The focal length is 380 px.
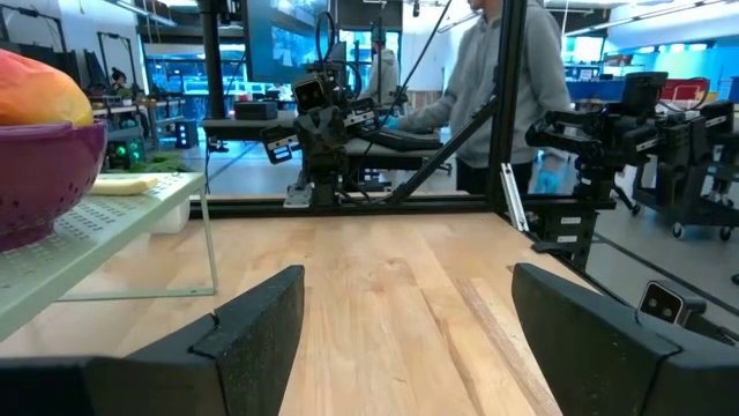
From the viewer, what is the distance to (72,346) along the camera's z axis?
36.9 centimetres

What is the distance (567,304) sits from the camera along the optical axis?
8.0 centimetres

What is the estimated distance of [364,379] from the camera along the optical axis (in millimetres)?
331

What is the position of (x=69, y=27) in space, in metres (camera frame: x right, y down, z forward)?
(-3.395, -2.073, 4.150)

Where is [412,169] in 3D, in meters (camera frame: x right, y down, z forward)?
(0.126, -0.134, 1.174)

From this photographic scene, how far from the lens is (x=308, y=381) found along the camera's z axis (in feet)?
1.073

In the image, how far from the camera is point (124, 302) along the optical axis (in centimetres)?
44.7

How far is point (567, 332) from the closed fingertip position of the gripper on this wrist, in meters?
0.044

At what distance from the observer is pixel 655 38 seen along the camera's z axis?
411.2 cm

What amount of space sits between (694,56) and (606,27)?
927 mm

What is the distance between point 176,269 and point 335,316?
0.851 feet

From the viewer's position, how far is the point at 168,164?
63.1 cm

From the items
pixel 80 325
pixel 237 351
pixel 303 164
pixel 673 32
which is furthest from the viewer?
pixel 673 32

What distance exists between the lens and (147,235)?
2.120 ft

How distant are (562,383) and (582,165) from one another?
857 mm

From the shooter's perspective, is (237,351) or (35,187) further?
(35,187)

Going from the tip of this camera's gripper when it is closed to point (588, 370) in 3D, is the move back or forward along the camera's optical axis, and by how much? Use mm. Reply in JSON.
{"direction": "back", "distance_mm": 36}

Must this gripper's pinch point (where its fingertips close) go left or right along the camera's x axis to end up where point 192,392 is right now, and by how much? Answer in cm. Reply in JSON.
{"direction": "left", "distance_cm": 3.6}

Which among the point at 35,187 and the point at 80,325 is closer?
the point at 35,187

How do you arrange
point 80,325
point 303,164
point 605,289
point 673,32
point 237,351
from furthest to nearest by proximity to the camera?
1. point 673,32
2. point 303,164
3. point 605,289
4. point 80,325
5. point 237,351

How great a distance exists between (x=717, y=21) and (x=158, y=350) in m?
5.482

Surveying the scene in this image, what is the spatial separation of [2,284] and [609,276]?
2.733m

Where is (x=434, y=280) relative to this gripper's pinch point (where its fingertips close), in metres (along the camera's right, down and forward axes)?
(0.075, 0.074, 0.399)

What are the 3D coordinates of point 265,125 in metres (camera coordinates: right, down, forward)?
(-0.346, -0.279, 1.204)

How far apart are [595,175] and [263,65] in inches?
36.71

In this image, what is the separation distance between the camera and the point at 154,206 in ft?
1.022

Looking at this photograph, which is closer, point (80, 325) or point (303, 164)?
point (80, 325)
